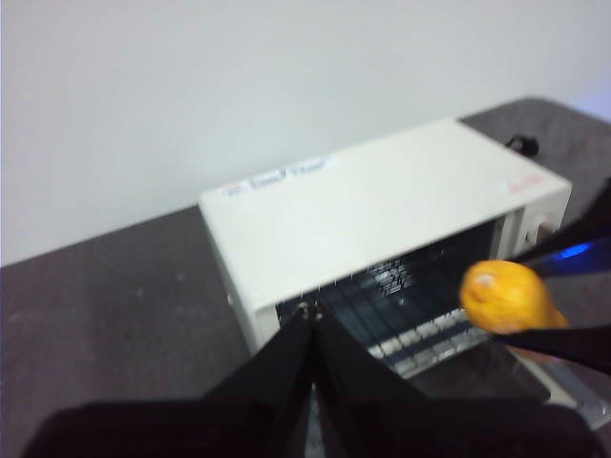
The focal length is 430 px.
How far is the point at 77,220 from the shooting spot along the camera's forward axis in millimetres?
787

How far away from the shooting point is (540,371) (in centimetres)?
51.5

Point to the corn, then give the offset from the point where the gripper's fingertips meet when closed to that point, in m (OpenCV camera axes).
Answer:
[505, 297], offset (0.104, 0.007, 0.113)

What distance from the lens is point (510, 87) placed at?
3.369 ft

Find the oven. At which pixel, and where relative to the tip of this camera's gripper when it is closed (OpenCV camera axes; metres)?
(381, 200), offset (0.072, -0.060, 0.337)

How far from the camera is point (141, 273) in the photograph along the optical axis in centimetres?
72.1

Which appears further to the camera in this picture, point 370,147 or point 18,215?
point 18,215

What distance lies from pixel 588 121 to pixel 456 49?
0.337 metres

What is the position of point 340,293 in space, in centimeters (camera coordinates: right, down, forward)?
(3.8, 8.9, 60.4)

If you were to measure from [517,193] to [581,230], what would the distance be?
23.1cm

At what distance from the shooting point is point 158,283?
69.9 centimetres

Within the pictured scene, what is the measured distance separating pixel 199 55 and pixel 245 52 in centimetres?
7.9

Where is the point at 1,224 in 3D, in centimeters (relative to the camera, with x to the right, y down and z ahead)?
(-52.4, -0.9, 73.2)

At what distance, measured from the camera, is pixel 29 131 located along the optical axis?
2.202 ft

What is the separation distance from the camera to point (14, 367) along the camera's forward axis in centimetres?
59.2

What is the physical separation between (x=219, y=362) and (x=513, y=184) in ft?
1.361

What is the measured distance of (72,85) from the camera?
2.170 ft

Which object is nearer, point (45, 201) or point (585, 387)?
point (585, 387)

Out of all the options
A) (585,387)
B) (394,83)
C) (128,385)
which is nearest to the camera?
(585,387)
